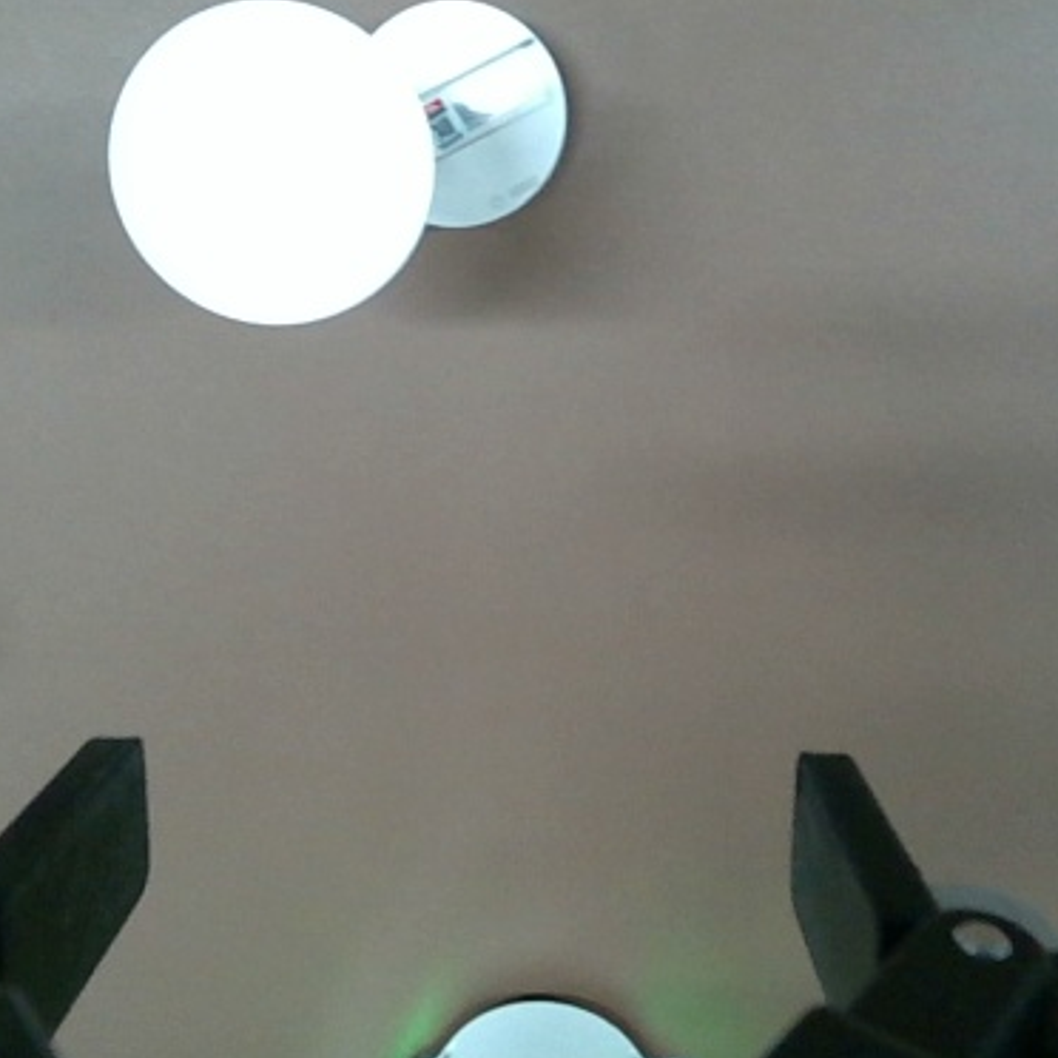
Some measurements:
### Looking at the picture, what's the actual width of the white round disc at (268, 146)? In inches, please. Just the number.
4.6

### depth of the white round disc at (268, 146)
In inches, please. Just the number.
15.9

